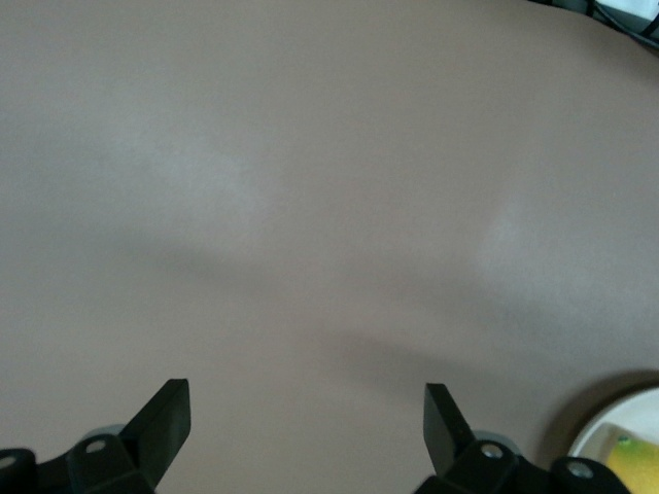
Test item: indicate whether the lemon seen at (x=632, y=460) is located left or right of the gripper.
Right.
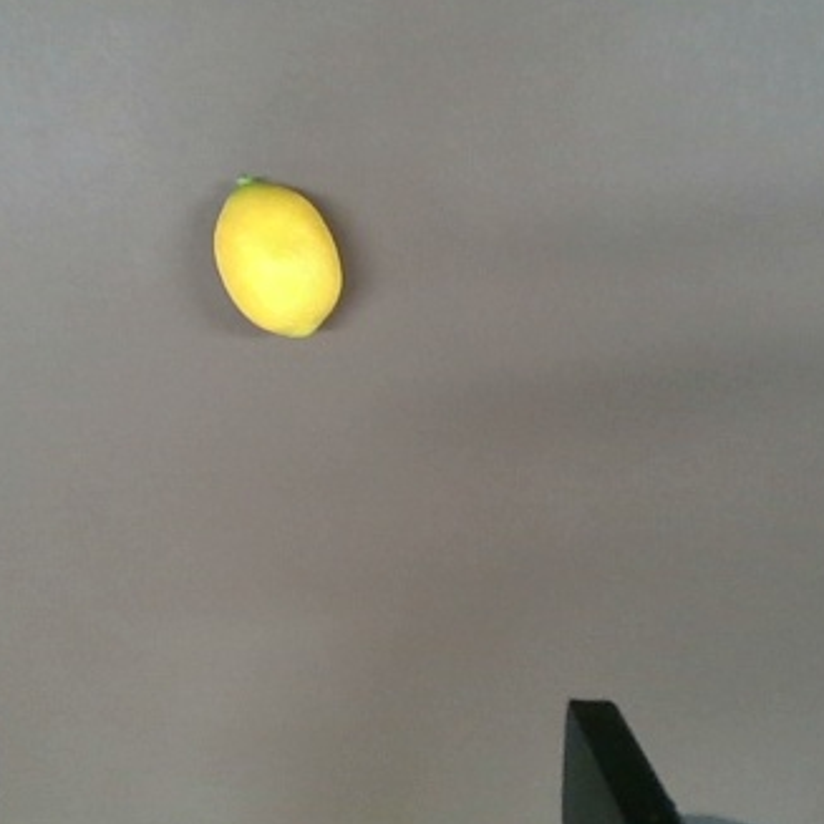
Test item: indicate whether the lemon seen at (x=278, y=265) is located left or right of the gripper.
Left.
